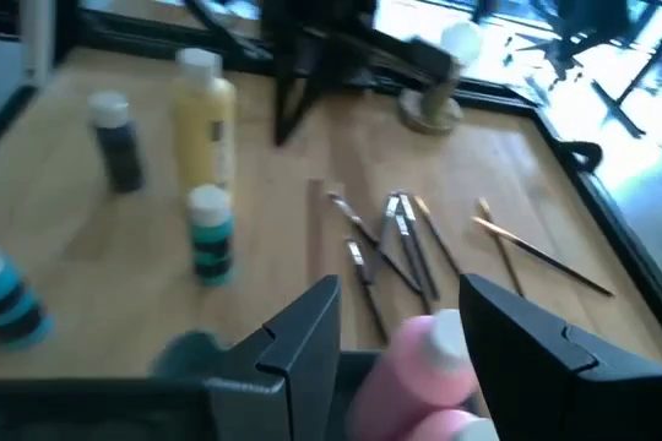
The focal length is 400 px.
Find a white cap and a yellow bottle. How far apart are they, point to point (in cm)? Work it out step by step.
White cap: pixel (107, 102), depth: about 33.7 cm
Yellow bottle: pixel (205, 92), depth: about 31.1 cm
Difference across the image: about 9.6 cm
Depth difference = 33.7 - 31.1 = 2.6 cm
Straight-line distance = sqrt(difference across the image^2 + depth difference^2) = sqrt(9.6^2 + 2.6^2) = 9.9 cm
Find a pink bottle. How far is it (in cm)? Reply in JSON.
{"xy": [419, 381], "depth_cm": 19.7}
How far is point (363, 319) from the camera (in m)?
0.373
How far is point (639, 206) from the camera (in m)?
2.167
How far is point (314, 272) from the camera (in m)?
0.394
